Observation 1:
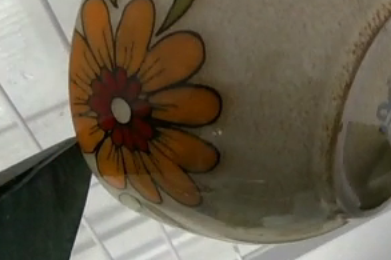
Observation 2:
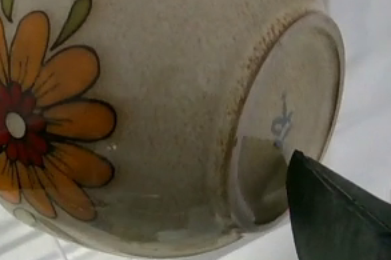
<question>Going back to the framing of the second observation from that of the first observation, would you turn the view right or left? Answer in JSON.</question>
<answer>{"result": "right"}</answer>
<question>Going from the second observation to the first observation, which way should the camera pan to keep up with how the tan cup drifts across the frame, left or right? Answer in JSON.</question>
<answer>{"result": "right"}</answer>
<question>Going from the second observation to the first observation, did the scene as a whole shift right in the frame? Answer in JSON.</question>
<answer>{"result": "yes"}</answer>
